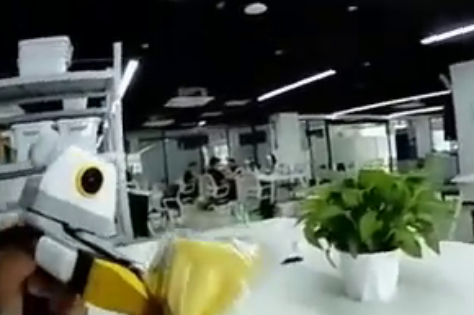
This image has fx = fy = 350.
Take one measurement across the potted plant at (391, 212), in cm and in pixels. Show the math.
Physical span ≈ 27.3 cm
Edge pixels: (338, 256), (428, 183)
Span in the image = √((428 - 338)² + (256 - 183)²) = 116 px
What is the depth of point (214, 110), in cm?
564.0
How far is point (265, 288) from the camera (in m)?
0.955
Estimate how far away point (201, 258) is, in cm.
14.4
